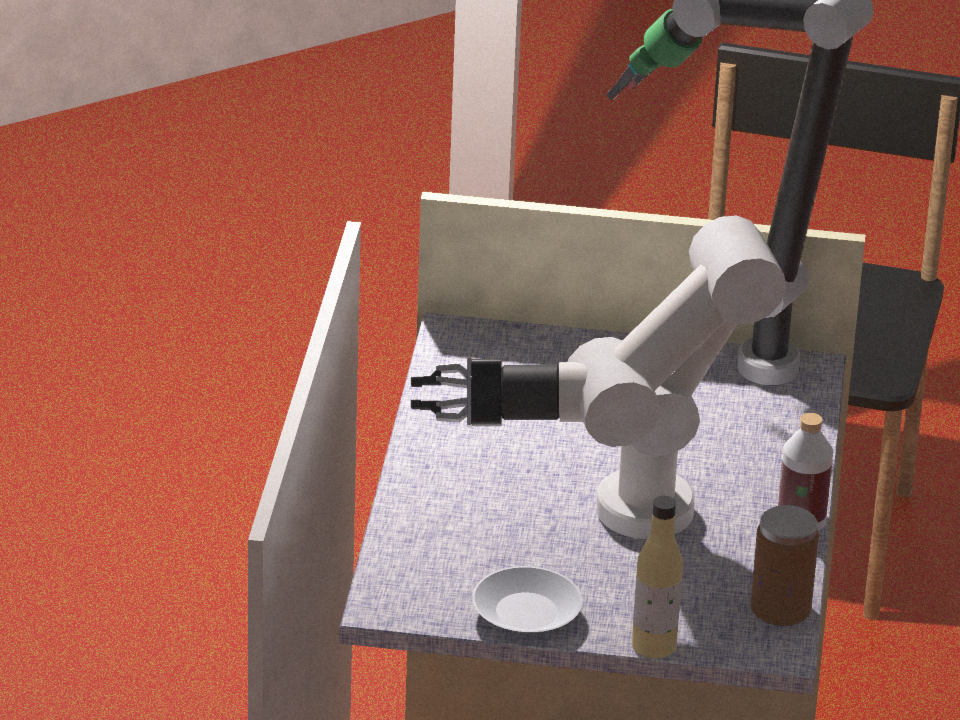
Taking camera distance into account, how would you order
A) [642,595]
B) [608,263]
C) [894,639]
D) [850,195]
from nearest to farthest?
1. [642,595]
2. [608,263]
3. [894,639]
4. [850,195]

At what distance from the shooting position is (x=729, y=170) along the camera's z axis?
7.943 meters

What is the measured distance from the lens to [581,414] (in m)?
5.156

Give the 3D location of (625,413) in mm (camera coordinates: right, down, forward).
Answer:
(193, 71, 5140)

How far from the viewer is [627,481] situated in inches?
210.22

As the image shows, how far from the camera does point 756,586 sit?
5.180 metres

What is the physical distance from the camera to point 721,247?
5.176 m

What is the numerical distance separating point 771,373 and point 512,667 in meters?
0.776

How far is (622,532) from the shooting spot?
5.348m

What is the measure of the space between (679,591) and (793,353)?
711mm

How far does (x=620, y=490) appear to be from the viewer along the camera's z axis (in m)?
5.364

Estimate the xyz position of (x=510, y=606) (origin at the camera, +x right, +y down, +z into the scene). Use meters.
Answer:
(0.041, 0.331, 5.202)

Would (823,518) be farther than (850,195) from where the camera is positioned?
No

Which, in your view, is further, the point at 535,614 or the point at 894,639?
the point at 894,639

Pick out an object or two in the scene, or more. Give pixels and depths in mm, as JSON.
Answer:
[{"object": "plate", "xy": [527, 599], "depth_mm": 5217}]

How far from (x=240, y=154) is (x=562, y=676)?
6.868 feet

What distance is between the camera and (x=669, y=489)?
534.8 cm

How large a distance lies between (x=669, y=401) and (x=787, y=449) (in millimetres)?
201
